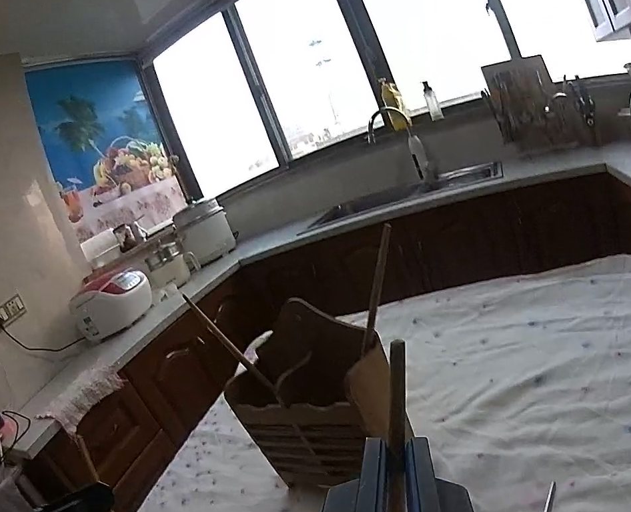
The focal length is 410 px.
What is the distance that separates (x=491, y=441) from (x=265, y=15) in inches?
91.50

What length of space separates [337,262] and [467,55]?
118.8cm

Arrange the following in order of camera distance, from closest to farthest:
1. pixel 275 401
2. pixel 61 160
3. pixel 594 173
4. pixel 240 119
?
pixel 275 401 < pixel 594 173 < pixel 61 160 < pixel 240 119

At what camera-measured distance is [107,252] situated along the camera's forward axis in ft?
5.752

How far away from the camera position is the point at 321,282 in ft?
5.127

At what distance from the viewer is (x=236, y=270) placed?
1.650 metres

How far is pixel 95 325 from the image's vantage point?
137.5 cm

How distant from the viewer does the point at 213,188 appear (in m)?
2.494

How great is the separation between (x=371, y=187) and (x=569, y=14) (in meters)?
1.332

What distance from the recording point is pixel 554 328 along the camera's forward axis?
0.451 m

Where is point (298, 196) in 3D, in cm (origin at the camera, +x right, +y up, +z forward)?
(-9.5, 31.7, 216.9)

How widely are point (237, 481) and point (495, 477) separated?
302 mm

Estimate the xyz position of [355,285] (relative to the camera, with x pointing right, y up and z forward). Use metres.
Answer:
(0.147, -0.110, 1.515)

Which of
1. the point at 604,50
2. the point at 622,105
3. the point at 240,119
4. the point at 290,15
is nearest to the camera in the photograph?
the point at 622,105

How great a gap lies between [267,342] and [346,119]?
1.846 metres

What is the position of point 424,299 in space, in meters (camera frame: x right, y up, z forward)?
(0.178, -0.069, 0.652)

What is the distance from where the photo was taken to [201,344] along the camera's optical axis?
4.558 feet

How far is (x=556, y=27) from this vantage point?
1.477 m

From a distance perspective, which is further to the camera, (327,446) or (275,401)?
(275,401)

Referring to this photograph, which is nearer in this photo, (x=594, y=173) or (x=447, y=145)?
(x=594, y=173)

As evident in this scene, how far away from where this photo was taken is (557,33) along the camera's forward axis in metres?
1.486

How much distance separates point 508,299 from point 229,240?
163.5cm

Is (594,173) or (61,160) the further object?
(61,160)
